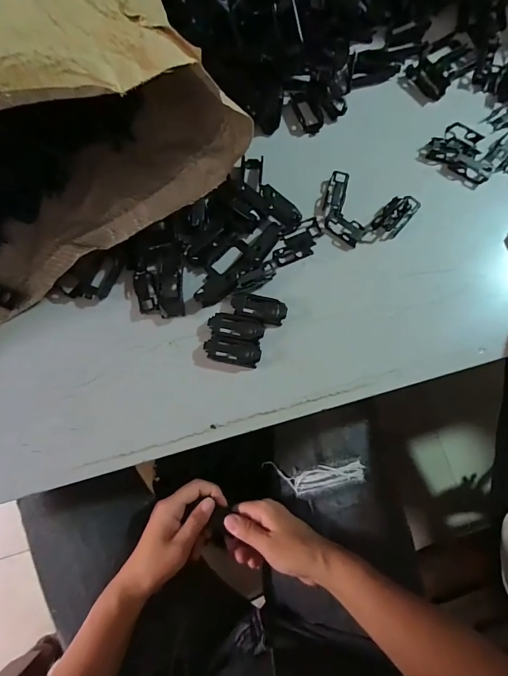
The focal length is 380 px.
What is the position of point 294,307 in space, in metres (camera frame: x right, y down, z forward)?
(0.038, -0.028, 0.358)

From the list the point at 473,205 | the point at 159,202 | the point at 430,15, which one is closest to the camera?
the point at 159,202

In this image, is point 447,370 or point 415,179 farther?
point 415,179

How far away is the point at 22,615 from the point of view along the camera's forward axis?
2.876 ft

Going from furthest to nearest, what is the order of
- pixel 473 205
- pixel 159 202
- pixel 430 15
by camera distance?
pixel 430 15
pixel 473 205
pixel 159 202

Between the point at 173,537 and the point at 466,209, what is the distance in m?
0.444

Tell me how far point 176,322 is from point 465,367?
10.44 inches

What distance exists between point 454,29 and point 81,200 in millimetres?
443

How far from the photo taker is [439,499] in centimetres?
83.7

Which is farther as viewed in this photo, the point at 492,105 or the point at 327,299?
the point at 492,105

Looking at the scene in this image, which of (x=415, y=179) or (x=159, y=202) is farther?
(x=415, y=179)

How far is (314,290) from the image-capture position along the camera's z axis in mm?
362

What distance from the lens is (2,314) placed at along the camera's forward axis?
369 mm

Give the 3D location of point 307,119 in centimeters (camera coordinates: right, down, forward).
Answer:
(5.6, -22.7, 40.0)

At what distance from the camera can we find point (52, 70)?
18.5cm

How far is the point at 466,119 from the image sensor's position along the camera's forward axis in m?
0.407

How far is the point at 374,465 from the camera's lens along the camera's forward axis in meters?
0.433

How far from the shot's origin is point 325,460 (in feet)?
1.404

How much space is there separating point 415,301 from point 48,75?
1.057 ft

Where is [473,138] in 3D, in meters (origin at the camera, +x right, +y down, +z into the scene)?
(0.222, -0.203, 0.390)

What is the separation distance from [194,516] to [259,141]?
0.397 metres

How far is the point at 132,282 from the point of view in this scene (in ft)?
1.176

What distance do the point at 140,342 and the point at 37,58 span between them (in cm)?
22.1
